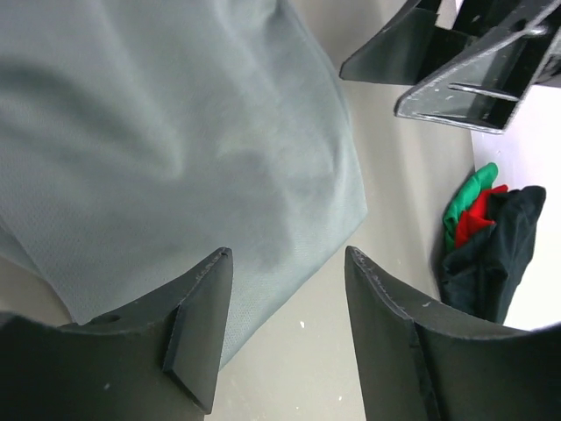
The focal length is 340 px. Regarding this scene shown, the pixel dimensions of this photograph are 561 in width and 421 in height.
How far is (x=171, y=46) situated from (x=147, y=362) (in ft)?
0.572

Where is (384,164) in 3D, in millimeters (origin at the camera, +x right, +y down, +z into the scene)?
(108, -51, 372)

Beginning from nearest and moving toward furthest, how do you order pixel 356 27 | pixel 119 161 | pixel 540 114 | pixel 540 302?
pixel 119 161 → pixel 356 27 → pixel 540 114 → pixel 540 302

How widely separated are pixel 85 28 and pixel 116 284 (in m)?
0.121

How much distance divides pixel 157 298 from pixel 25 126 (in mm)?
107

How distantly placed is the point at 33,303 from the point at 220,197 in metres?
0.105

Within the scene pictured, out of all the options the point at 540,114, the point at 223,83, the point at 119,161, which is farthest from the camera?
the point at 540,114

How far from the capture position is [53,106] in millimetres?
147

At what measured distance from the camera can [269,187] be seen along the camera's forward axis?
0.219 metres

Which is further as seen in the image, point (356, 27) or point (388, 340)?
point (356, 27)

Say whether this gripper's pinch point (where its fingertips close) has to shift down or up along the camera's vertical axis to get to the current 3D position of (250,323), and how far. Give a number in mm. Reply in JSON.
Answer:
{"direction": "down", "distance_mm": 50}

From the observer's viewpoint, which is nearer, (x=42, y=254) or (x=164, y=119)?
(x=42, y=254)

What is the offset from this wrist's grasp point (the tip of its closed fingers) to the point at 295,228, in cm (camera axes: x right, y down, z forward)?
(0.6, -0.8, 7.7)

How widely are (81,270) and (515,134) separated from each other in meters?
0.714

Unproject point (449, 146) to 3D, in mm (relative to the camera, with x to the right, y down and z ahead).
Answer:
(255, -101, 529)

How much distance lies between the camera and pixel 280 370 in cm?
26.5

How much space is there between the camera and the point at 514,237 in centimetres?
49.6

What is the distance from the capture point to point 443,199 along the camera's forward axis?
1.713 ft

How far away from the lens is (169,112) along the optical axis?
186mm

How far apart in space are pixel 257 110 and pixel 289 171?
45mm

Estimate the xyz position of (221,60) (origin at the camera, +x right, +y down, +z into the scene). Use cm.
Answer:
(-3.9, -9.3, 20.9)

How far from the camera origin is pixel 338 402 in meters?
0.329

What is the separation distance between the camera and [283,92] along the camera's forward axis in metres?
0.232

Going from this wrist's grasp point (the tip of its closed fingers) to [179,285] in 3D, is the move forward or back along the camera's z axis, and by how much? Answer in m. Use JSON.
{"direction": "back", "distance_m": 0.050}

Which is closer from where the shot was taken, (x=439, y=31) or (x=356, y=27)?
(x=439, y=31)

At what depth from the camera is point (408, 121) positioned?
41.4 cm

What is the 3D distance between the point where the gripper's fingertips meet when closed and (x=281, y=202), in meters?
0.076
